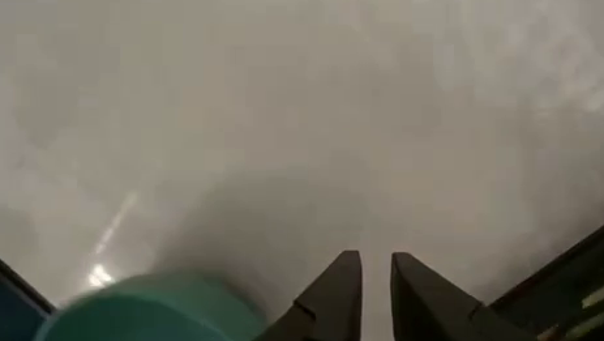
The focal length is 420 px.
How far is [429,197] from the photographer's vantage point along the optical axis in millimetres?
241

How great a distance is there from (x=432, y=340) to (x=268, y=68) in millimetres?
204

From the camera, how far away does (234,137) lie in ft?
0.863

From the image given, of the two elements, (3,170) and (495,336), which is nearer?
(495,336)

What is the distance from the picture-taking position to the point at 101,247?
0.305 m

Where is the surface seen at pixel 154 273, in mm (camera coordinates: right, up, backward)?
(-100, -71, -291)

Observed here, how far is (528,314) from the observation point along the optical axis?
0.733 ft

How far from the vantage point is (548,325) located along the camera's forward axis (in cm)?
22.0

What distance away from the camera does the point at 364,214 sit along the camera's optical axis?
0.253m

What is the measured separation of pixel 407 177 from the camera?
24.2cm

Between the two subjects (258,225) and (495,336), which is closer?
(495,336)

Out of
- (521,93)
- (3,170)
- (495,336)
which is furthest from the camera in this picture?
(3,170)

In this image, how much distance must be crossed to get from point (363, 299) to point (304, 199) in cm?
7.5

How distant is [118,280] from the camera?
1.011ft

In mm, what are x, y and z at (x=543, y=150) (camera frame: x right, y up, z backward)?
(131, 11, -221)

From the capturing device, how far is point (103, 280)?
311 mm

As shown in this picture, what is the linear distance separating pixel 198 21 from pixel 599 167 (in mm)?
237

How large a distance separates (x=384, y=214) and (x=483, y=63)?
100 millimetres

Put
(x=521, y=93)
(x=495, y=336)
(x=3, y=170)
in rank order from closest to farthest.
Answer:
(x=495, y=336), (x=521, y=93), (x=3, y=170)

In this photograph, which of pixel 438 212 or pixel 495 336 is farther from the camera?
pixel 438 212

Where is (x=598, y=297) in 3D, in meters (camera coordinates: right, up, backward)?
(0.159, -0.068, -0.210)

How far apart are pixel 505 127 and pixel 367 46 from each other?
0.286 feet

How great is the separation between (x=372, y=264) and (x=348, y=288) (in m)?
0.185
